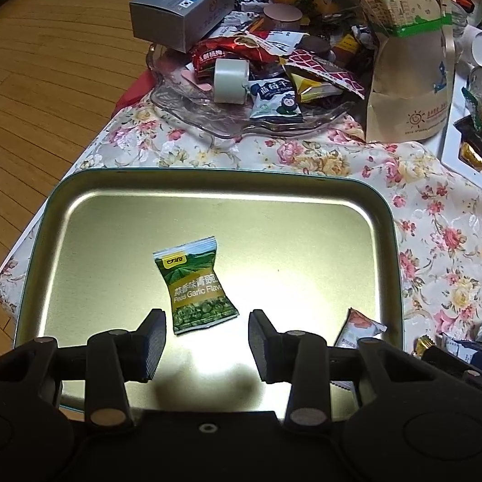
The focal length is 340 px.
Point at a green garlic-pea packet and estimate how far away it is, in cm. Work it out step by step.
Pixel: (195, 291)
Endpoints: (183, 244), (207, 327)
Span in pixels = sqrt((207 - 183)^2 + (327 - 244)^2) = 86 px
Real span: about 6.8 cm
Depth = focal length * real span / span in pixels = 340 * 6.8 / 86 = 26.9 cm
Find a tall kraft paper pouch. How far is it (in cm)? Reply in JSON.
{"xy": [409, 78], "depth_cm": 25.5}
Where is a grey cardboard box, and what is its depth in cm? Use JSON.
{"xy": [181, 7], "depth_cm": 29.2}
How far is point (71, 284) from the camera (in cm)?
27.4
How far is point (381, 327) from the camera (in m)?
0.239
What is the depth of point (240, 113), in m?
0.314
